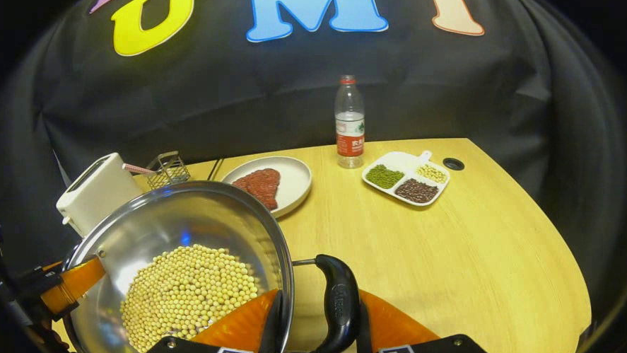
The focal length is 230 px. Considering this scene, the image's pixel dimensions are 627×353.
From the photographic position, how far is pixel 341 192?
427 millimetres

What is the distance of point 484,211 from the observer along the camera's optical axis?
0.33 m

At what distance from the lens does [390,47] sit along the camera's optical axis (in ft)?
1.46

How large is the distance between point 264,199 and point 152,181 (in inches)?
11.79

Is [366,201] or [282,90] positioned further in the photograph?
[282,90]

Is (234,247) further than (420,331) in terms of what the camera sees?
Yes

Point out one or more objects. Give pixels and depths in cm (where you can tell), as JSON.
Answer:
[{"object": "water bottle", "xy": [349, 124]}, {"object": "wooden table", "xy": [457, 264], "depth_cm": 25.3}, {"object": "pot", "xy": [174, 222], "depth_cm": 22.5}]

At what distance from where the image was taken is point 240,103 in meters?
0.52

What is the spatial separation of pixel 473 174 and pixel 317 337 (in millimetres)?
484

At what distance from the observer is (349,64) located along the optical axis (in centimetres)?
47.8

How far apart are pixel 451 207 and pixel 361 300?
12.89 inches

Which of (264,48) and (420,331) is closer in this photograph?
(420,331)

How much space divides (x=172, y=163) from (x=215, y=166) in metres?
0.12

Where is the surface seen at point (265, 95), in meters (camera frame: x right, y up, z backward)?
(-0.116, 0.229, -0.516)

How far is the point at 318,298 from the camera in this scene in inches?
9.76

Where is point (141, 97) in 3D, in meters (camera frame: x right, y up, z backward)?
(-0.475, 0.270, -0.462)

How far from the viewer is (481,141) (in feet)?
1.87

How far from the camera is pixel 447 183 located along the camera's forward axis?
411mm
